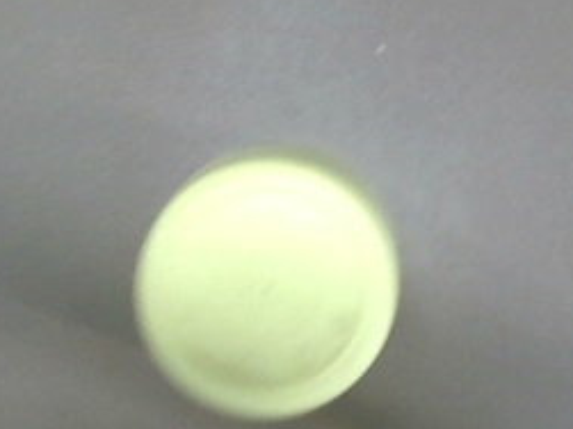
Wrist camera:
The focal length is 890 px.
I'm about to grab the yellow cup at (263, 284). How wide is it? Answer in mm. 57
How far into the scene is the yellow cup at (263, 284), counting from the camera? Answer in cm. 18.7
